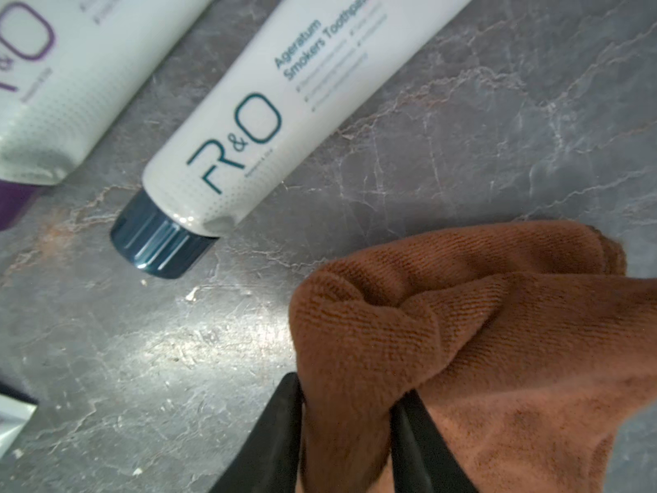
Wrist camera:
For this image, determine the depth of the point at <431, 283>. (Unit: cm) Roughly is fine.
10 centimetres.
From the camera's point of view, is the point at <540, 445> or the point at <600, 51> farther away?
The point at <540, 445>.
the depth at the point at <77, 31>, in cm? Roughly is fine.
8 centimetres.
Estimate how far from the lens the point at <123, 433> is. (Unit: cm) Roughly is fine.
14 centimetres.
